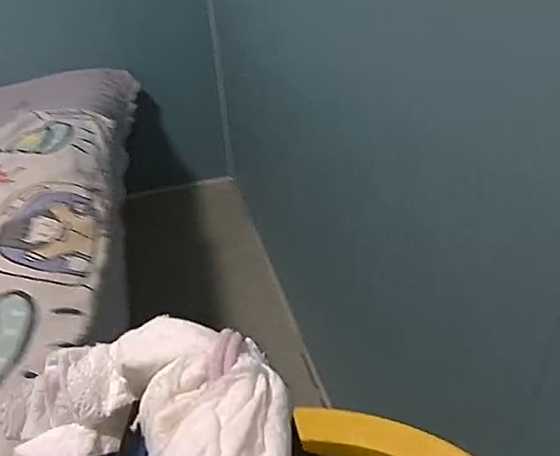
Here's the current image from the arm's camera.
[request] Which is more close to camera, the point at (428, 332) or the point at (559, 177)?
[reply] The point at (559, 177).
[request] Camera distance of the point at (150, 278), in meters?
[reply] Maybe 1.344 m.
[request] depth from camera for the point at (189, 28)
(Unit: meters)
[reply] It's about 1.548 m away.
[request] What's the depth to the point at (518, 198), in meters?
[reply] The point at (518, 198) sits about 0.334 m away.
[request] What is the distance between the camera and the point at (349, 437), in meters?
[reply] Around 0.265 m.
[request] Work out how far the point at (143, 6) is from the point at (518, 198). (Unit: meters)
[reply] Approximately 1.428 m.
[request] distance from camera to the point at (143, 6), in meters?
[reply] 1.479 m.
